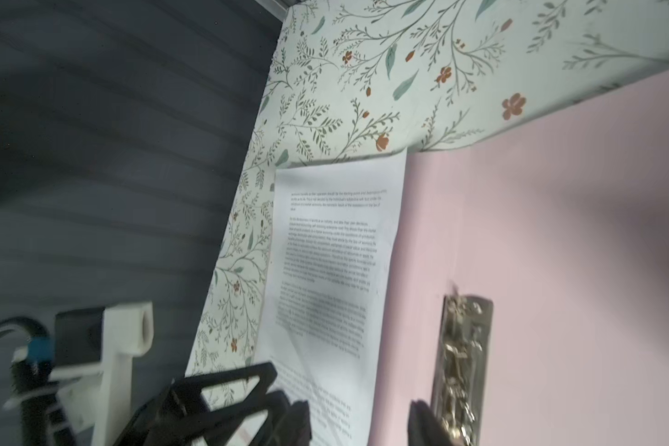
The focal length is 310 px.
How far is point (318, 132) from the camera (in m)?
0.369
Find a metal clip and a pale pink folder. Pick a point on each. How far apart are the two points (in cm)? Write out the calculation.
Metal clip: pixel (465, 330), depth ≈ 21.2 cm
Pale pink folder: pixel (627, 219), depth ≈ 16.2 cm
Difference across the image ≈ 9.6 cm
Depth difference = 21.2 − 16.2 = 5.0 cm
Distance = √(difference across the image² + depth difference²) = √(9.6² + 5.0²) = 10.8 cm
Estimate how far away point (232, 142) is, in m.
0.521
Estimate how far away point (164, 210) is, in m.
0.480
